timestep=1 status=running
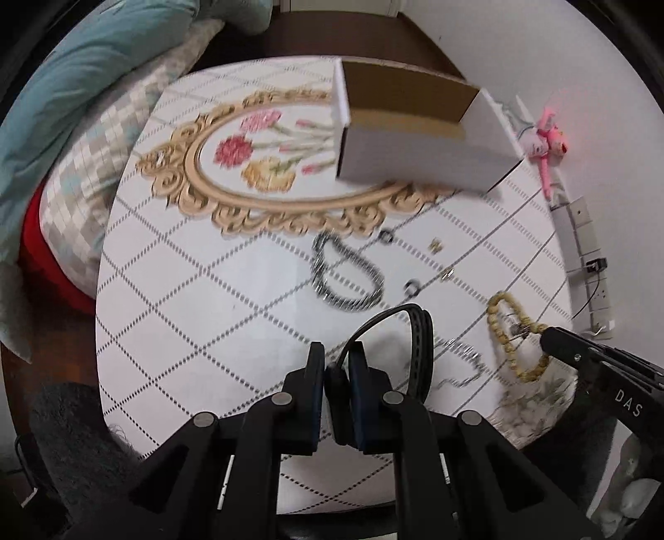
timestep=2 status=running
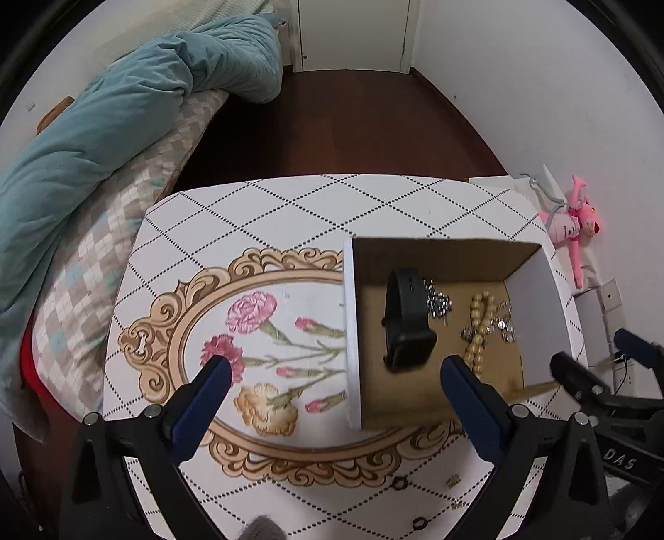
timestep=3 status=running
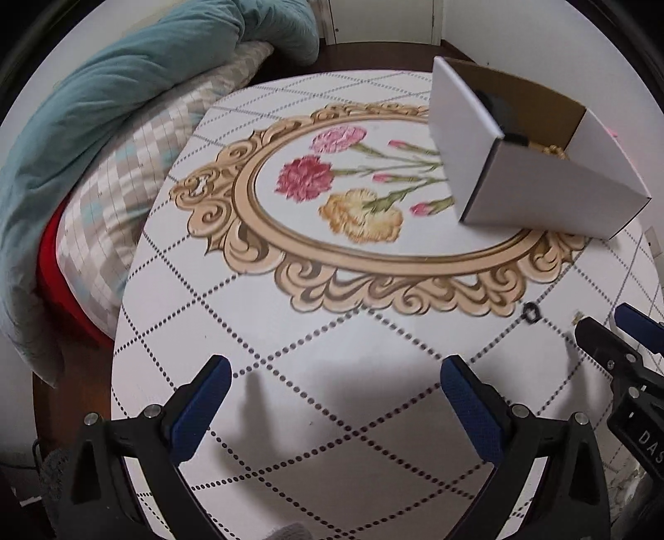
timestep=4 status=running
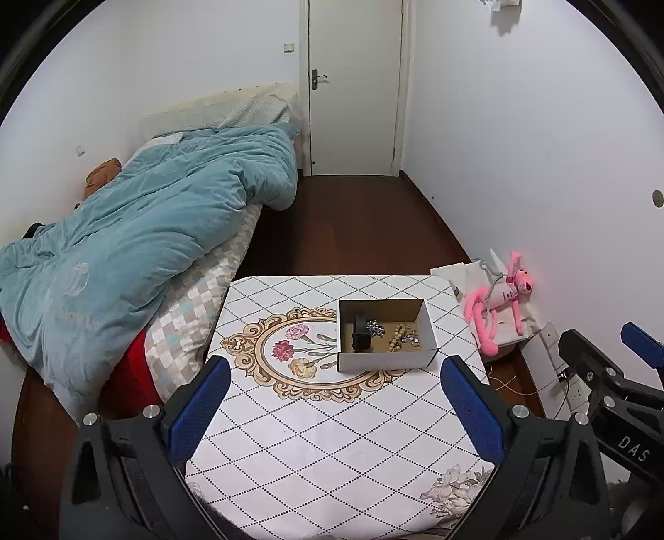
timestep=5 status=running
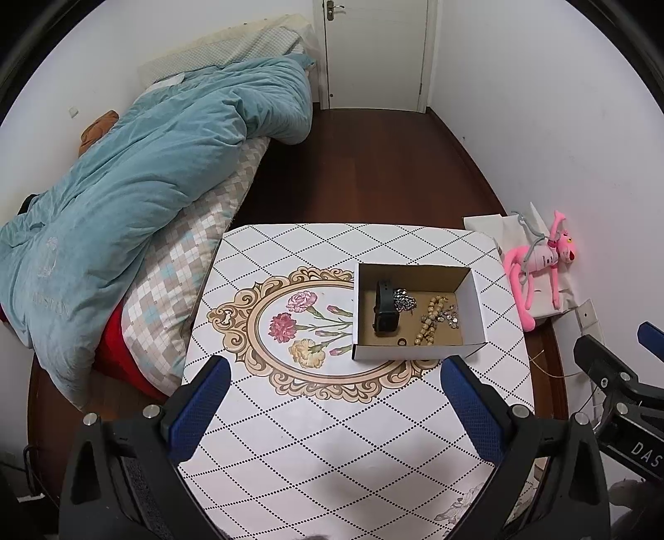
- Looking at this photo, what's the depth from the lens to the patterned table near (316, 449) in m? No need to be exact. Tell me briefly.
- 0.29 metres from the camera.
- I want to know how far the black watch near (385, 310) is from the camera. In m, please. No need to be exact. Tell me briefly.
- It's about 0.34 metres away.
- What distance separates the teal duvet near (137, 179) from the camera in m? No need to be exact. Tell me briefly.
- The teal duvet near (137, 179) sits about 0.35 metres away.
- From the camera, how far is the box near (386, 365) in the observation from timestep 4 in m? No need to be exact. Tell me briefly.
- Estimated at 0.44 metres.
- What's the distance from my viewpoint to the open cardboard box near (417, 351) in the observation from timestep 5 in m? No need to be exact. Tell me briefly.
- Its depth is about 0.31 metres.
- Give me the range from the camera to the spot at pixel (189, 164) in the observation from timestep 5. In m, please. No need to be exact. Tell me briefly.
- I'd say 0.42 metres.
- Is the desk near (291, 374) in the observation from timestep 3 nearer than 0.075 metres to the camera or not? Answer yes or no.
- no
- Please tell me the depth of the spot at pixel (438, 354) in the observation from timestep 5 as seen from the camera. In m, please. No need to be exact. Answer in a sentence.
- The camera is 0.32 metres from the spot at pixel (438, 354) in the observation from timestep 5.
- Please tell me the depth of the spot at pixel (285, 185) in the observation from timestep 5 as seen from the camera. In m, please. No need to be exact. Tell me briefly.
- It's 1.25 metres away.
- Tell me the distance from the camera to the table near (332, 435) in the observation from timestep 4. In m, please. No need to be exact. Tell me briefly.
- Maybe 0.37 metres.
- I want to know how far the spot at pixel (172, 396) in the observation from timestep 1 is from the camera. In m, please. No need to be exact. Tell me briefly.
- The depth is 0.17 metres.
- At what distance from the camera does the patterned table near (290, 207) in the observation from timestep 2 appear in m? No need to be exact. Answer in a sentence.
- The camera is 0.27 metres from the patterned table near (290, 207) in the observation from timestep 2.
